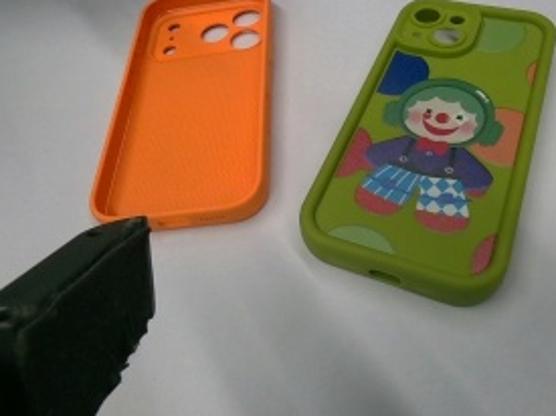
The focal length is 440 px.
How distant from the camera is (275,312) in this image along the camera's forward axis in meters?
0.16

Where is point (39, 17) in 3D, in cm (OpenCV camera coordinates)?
(-16.0, -12.9, 30.8)

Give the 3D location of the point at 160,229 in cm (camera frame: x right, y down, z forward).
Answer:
(-4.9, 0.9, 19.0)

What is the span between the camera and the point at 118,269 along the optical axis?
69 mm

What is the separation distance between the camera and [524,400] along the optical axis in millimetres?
126

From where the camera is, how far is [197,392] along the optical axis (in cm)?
15.1

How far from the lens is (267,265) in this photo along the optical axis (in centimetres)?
17.0

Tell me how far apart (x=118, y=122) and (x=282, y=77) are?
0.08 metres

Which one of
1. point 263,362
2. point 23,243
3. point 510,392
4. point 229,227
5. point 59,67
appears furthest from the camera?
point 59,67

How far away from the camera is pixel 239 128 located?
0.21 m

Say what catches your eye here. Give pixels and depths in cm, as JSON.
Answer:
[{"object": "orange phone case", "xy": [189, 108], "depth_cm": 22.5}, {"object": "green phone case", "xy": [433, 154], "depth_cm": 16.8}]

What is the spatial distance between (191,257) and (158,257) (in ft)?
0.05

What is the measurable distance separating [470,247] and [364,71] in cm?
11.1

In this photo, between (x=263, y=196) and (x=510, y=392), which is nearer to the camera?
(x=510, y=392)

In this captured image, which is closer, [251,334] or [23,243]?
[251,334]

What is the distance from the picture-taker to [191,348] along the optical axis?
6.28 inches

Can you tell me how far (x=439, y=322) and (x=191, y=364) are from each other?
0.09 metres

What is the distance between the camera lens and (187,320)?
166 millimetres
